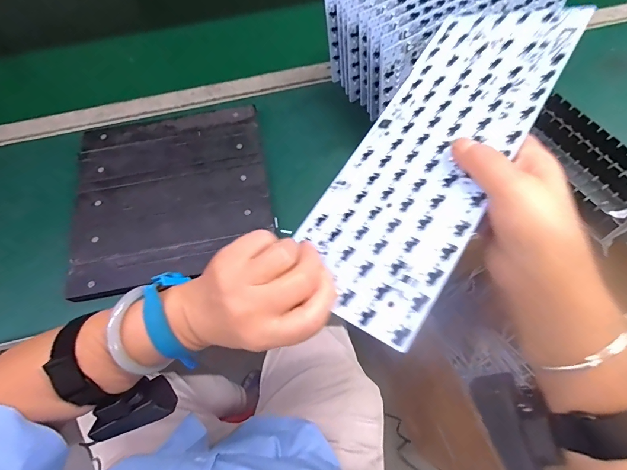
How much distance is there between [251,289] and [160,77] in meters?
0.615

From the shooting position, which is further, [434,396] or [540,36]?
[434,396]

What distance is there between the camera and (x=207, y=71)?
2.333 feet

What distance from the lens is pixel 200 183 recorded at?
0.464m

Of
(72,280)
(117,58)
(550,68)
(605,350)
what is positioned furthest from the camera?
(117,58)

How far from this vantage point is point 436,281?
21.6cm

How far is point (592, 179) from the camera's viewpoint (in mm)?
460

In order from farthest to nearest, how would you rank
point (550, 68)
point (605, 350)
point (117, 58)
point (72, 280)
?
1. point (117, 58)
2. point (72, 280)
3. point (550, 68)
4. point (605, 350)

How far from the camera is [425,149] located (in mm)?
276

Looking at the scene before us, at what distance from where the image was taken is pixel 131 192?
18.18 inches

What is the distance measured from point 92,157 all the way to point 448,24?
47.2 cm

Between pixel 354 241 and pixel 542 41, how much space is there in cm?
22.6

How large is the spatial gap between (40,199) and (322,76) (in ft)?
1.451

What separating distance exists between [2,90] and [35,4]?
0.281 metres

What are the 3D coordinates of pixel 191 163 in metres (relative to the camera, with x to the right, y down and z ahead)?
(-0.166, -0.098, 0.477)

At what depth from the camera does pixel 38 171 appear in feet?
1.640

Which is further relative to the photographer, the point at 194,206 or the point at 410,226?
the point at 194,206

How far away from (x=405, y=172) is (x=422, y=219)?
0.047 m

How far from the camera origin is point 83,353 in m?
0.272

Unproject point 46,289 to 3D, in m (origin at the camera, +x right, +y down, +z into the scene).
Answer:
(-0.319, 0.066, 0.421)

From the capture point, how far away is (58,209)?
47.0 cm

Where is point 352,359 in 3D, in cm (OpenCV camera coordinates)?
(6.7, 21.2, 59.9)

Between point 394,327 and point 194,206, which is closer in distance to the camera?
point 394,327
